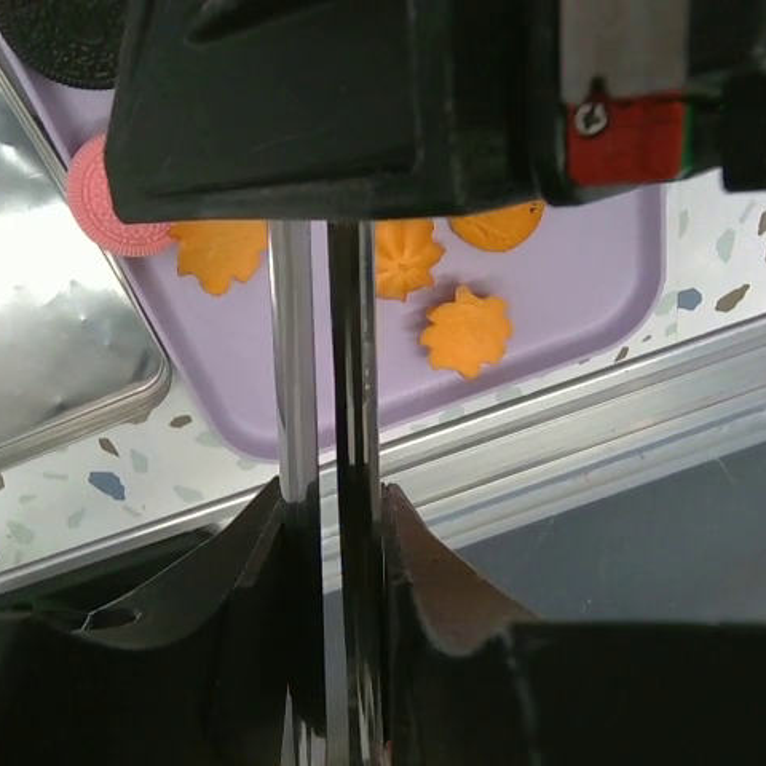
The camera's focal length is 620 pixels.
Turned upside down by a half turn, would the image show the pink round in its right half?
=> yes
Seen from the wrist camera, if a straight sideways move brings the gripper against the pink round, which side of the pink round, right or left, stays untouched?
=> left
